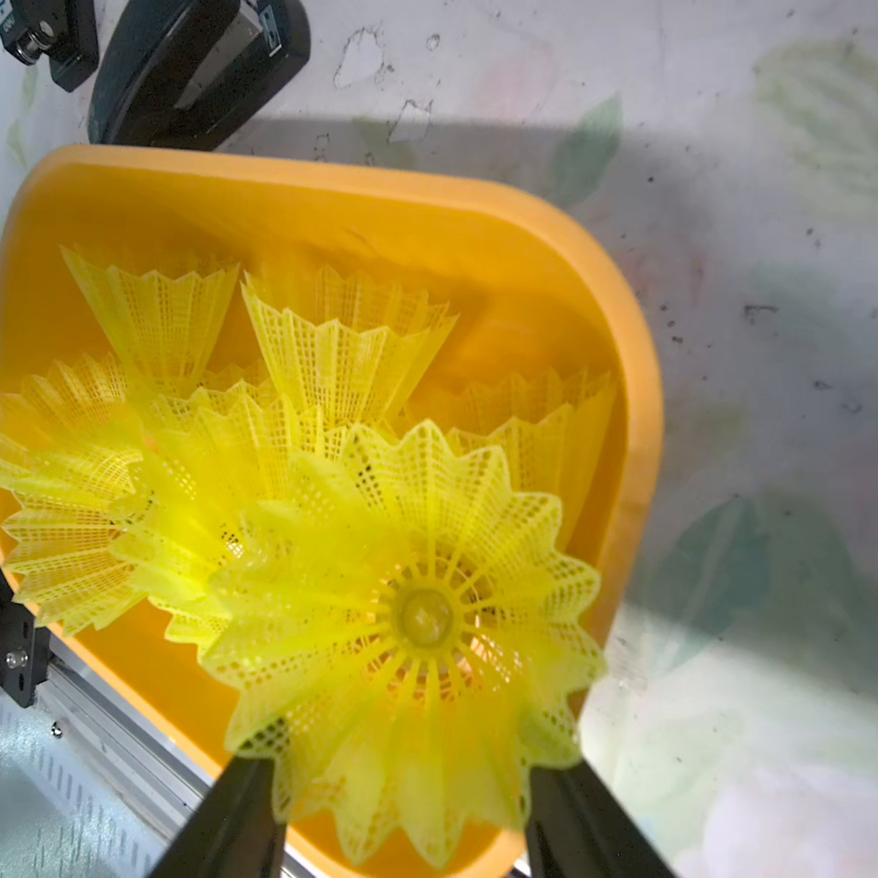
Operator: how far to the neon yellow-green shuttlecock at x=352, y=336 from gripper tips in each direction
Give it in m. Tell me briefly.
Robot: I'd say 0.011m to the left, 0.052m up and 0.076m forward.
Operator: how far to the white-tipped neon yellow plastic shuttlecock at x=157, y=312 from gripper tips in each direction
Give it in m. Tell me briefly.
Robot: I'd say 0.092m to the left, 0.047m up and 0.132m forward.
